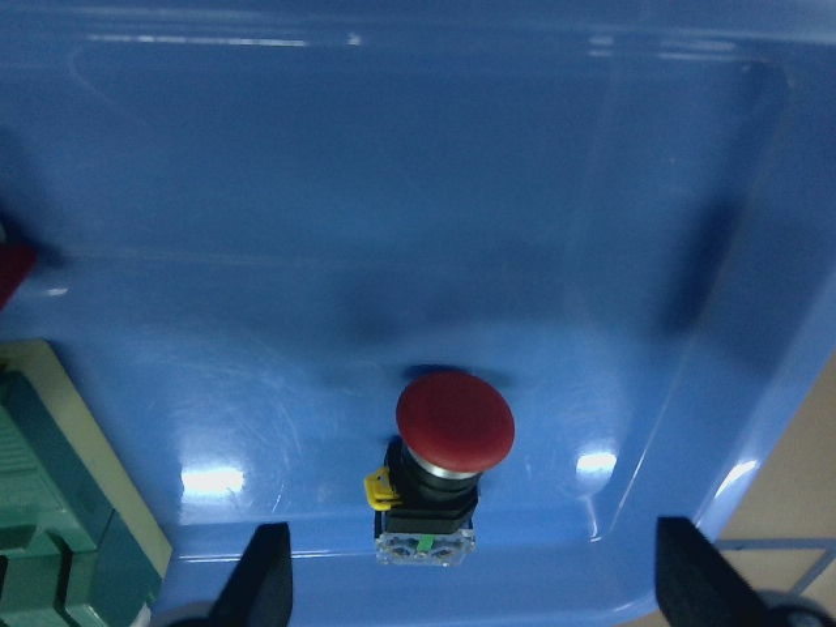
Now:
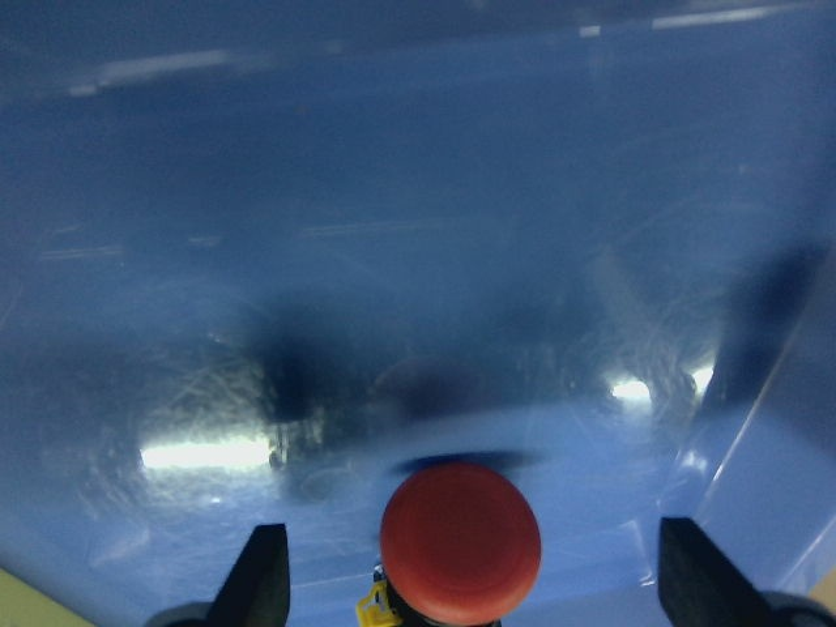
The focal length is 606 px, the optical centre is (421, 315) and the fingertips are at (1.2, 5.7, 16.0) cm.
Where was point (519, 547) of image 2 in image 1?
[499, 427]
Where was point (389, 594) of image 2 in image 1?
[391, 475]
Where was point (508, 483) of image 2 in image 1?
[496, 391]
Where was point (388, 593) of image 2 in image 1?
[390, 475]
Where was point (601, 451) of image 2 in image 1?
[566, 385]
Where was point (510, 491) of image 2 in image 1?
[496, 394]
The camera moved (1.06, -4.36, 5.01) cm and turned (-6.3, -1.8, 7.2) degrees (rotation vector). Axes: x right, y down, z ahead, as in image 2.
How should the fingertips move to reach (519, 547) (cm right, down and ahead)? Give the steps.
Match in image 1: (499, 427)
Lens distortion: small
Corrected for the turn = (499, 427) rotated by (6.3, 1.8, -7.2) degrees = (526, 348)
Disparity in y = 348 − 547 = -199 px
Pixels from centre = 348 − 315 = 33 px
Depth = (focal length × move down − pixels from centre × move ahead) ÷ disparity = (606 × (-4.36) − 33 × 5.01) ÷ (-199) = (-2642.16 − 165.33) ÷ (-199) = -2807.49 ÷ (-199) = 14.1 cm
Right of the camera = (x − centre x) × depth ÷ focal length = (519 − 421) × 14.1 ÷ 606 = 2.3 cm
Down from the camera = (y − centre y) × depth ÷ focal length = (547 − 315) × 14.1 ÷ 606 = 5.4 cm
From the fingertips = (right, down, depth) − fingertips = (2.3, 5.4, 14.1) − (1.2, 5.7, 16.0) = (1.1, -0.3, -1.9) cm
Would closing now pinch that exact spot? yes
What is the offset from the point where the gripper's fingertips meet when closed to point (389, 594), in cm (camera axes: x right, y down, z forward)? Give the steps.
Match in image 1: (391, 475)
Lens distortion: small
Corrected for the turn = (391, 475) rotated by (6.3, 1.8, -7.2) degrees = (426, 407)
Disparity in y = 407 − 594 = -187 px
Pixels from centre = 407 − 315 = 92 px
Depth = (focal length × move down − pixels from centre × move ahead) ÷ disparity = (606 × (-4.36) − 92 × 5.01) ÷ (-187) = (-2642.16 − 460.92) ÷ (-187) = -3103.08 ÷ (-187) = 16.6 cm
Right of the camera = (x − centre x) × depth ÷ focal length = (389 − 421) × 16.6 ÷ 606 = -0.9 cm
Down from the camera = (y − centre y) × depth ÷ focal length = (594 − 315) × 16.6 ÷ 606 = 7.6 cm
From the fingertips = (right, down, depth) − fingertips = (-0.9, 7.6, 16.6) − (1.2, 5.7, 16.0) = (-2.1, 1.9, 0.6) cm
Would closing now pinch that exact spot? no
